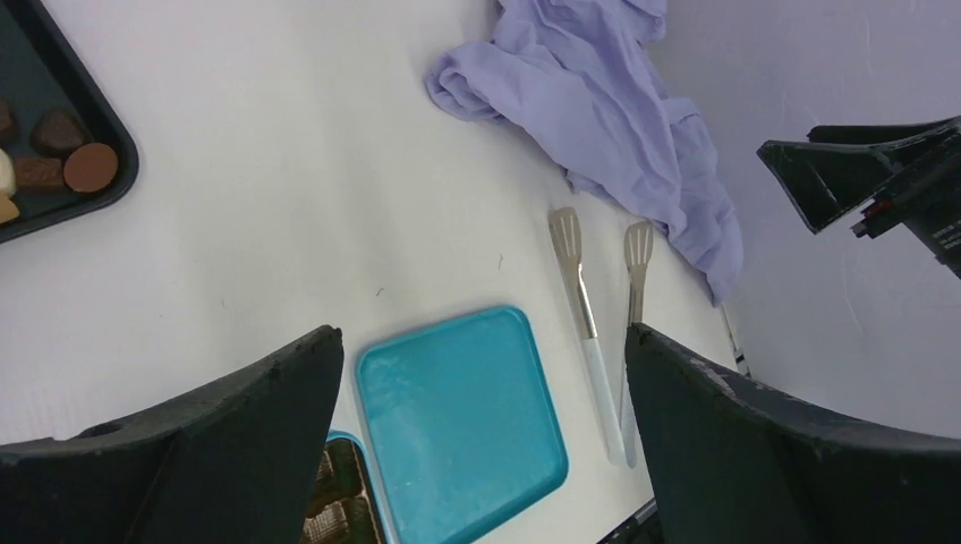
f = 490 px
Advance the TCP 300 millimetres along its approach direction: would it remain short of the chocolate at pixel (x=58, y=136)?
nope

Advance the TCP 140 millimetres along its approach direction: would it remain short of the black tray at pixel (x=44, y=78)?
yep

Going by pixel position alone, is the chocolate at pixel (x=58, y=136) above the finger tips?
yep

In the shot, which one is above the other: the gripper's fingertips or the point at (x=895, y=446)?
the gripper's fingertips

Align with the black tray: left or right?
left

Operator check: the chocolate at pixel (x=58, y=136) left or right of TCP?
left

